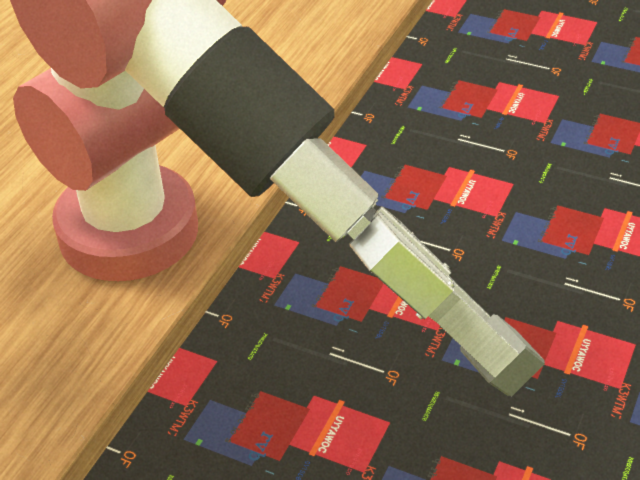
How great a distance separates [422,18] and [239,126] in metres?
1.986

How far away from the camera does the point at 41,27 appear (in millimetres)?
626

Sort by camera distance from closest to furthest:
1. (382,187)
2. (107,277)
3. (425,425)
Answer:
1. (107,277)
2. (425,425)
3. (382,187)

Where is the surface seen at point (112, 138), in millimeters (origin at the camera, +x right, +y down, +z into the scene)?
(-148, -72, 768)

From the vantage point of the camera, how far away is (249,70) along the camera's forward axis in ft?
1.980

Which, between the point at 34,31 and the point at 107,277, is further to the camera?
the point at 107,277

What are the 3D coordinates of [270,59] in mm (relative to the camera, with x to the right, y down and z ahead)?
(-28, -103, 615)

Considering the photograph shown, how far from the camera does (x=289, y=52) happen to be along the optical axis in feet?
3.556

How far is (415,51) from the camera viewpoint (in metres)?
2.417

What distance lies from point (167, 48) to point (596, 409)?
4.119 ft

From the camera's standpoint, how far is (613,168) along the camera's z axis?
2102mm

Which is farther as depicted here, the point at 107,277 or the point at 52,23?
the point at 107,277

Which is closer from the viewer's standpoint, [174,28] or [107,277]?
[174,28]

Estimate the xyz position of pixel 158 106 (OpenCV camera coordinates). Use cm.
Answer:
(-11.8, -9.8, 79.0)

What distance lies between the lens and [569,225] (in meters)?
1.989

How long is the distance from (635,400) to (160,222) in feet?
3.540

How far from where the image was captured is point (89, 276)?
2.813 feet

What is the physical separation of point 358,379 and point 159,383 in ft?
1.062

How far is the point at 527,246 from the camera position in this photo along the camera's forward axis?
195.3 centimetres

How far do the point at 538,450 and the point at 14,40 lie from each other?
0.981 meters

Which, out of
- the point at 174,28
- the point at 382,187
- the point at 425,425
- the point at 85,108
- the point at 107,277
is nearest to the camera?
the point at 174,28

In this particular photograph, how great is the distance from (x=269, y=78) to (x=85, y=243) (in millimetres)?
296

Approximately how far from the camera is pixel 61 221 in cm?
86.0
